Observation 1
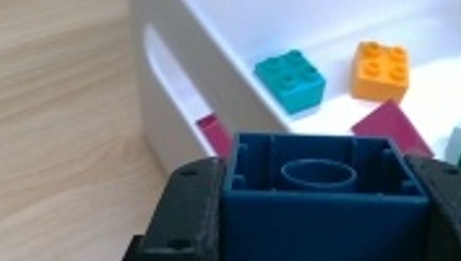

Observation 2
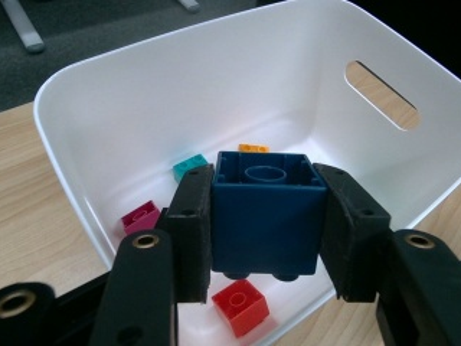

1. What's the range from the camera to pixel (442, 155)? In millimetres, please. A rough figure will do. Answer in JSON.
{"estimate_mm": 246}
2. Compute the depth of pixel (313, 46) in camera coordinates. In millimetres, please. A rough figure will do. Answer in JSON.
{"estimate_mm": 298}
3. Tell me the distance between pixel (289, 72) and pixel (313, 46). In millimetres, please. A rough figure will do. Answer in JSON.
{"estimate_mm": 32}
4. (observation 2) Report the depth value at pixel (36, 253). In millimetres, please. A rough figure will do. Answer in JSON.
{"estimate_mm": 264}
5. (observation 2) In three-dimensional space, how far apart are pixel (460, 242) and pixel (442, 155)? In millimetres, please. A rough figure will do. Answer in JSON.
{"estimate_mm": 136}
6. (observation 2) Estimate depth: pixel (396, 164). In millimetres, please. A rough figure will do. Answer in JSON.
{"estimate_mm": 289}
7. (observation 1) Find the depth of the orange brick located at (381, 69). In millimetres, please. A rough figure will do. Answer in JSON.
{"estimate_mm": 346}
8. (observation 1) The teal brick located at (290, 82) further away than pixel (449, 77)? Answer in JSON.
{"estimate": false}
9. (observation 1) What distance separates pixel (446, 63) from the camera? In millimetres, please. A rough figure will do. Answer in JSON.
{"estimate_mm": 385}
